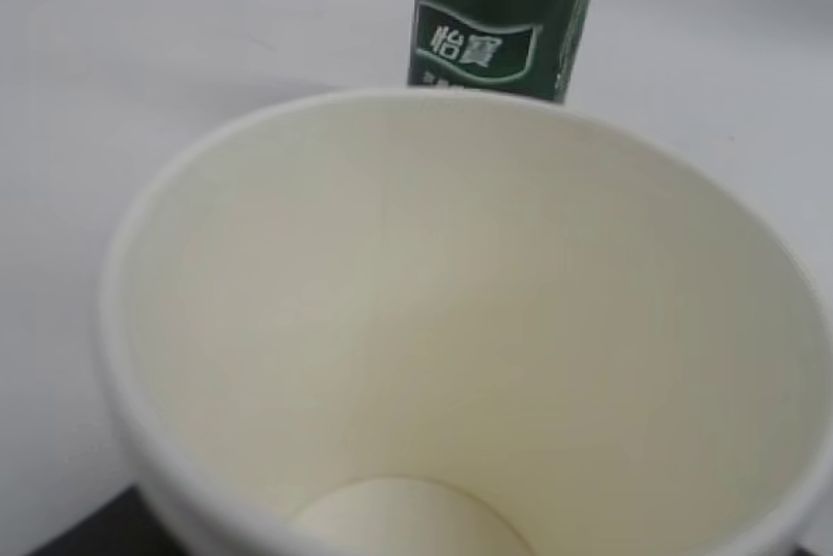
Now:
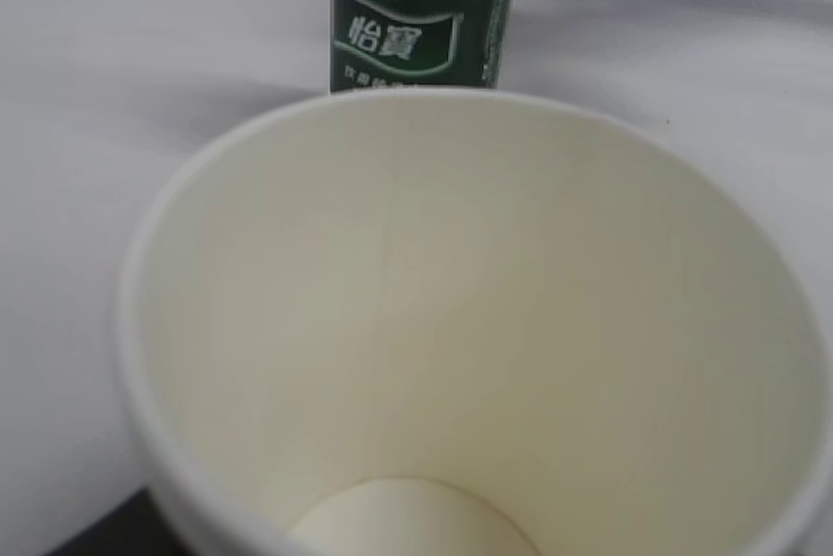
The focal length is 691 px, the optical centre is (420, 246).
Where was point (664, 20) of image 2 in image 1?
[726, 37]
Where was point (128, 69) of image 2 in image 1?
[212, 71]
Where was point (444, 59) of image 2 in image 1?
[520, 68]
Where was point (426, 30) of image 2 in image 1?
[506, 40]
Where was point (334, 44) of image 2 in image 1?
[416, 51]
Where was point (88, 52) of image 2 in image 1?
[174, 54]
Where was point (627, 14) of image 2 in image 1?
[690, 30]
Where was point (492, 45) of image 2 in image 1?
[566, 56]
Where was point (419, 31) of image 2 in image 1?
[499, 41]
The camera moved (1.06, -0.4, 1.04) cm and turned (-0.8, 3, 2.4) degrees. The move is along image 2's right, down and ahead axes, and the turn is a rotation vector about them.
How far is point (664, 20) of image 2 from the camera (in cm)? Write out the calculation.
Match in image 1: (726, 37)
Lens distortion: small
Corrected for the turn = (726, 37) rotated by (0.8, -3, -2.4) degrees = (676, 19)
Disparity in x = 676 - 664 = 12 px
Pixels from centre = 676 - 420 = 256 px
Depth = (focal length * move right - pixels from centre * move ahead) / disparity = (691 * 1.06 - 256 * 1.04) / 12 = (732.46 - 266.24) / 12 = 466.22 / 12 = 38.9 cm
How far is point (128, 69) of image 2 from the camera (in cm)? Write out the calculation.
Match in image 1: (212, 71)
Lens distortion: small
Corrected for the turn = (212, 71) rotated by (0.8, -3, -2.4) degrees = (163, 67)
Disparity in x = 163 - 128 = 35 px
Pixels from centre = 163 - 420 = -257 px
Depth = (focal length * move right - pixels from centre * move ahead) / disparity = (691 * 1.06 - (-257) * 1.04) / 35 = (732.46 - (-267.28)) / 35 = 999.74 / 35 = 28.6 cm
